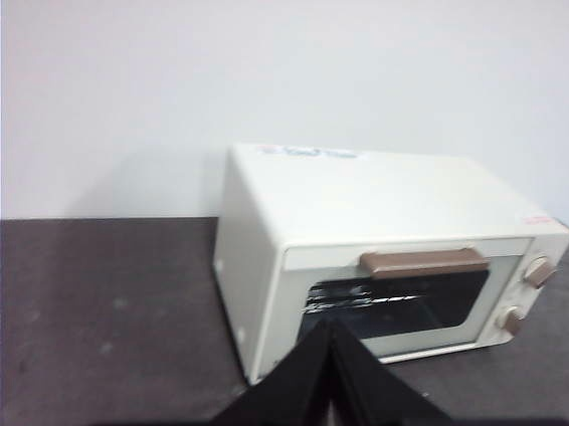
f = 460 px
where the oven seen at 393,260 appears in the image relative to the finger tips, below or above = above
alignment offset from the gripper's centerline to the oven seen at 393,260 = 5.7cm to the right and 9.0cm down
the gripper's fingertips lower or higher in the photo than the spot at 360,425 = higher
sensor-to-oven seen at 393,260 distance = 41.4cm
